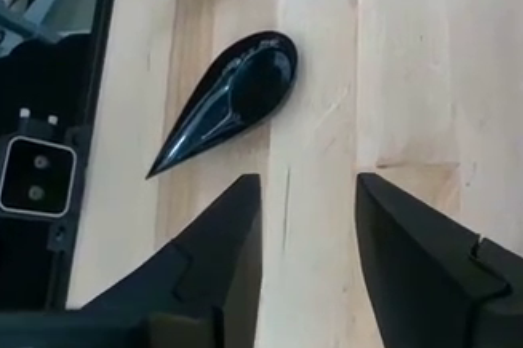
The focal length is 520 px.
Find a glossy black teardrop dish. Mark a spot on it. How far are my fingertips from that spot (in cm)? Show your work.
Where the fingertips would meet: at (321, 201), depth ≈ 10.9 cm
Glossy black teardrop dish: at (243, 90), depth ≈ 25.8 cm
Forward = object depth − fingertip depth = 25.8 − 10.9 = 14.9 cm
Right of the fingertips ≈ -2.4 cm
Down from the fingertips ≈ -3.0 cm
Distance = √(forward² + right² + down²) = √(14.9² + (-2.4)² + (-3.0)²) = 15.4 cm
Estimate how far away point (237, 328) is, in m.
0.07
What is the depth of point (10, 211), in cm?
28.9
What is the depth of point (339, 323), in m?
0.21
